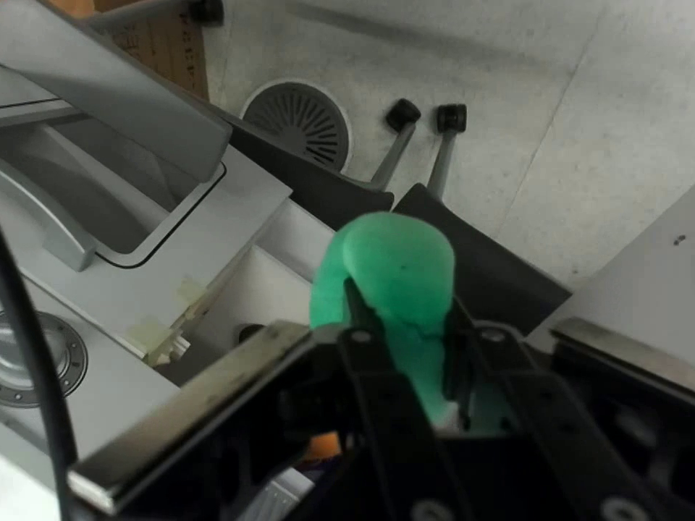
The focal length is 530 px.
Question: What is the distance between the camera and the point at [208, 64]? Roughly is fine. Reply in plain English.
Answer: Estimated at 1046 millimetres.

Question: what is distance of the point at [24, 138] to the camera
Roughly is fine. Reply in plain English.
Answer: I'd say 406 millimetres.

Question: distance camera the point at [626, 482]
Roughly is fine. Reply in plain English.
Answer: Maybe 77 millimetres.

